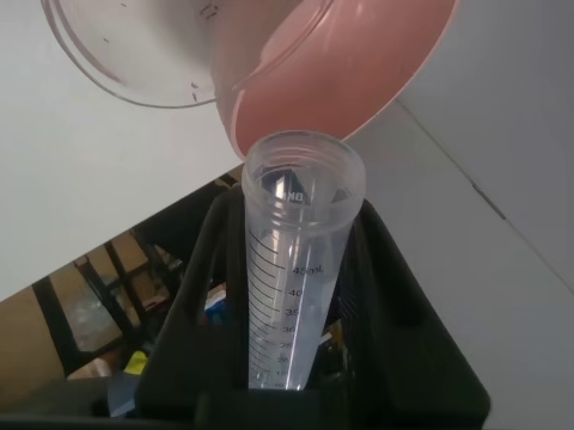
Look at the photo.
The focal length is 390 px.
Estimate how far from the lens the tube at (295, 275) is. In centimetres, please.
11.3

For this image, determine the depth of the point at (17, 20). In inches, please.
6.4

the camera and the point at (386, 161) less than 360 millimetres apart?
No

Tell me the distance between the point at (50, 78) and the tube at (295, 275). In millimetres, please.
174

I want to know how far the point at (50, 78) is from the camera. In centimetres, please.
19.4

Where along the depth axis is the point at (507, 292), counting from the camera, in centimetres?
42.5

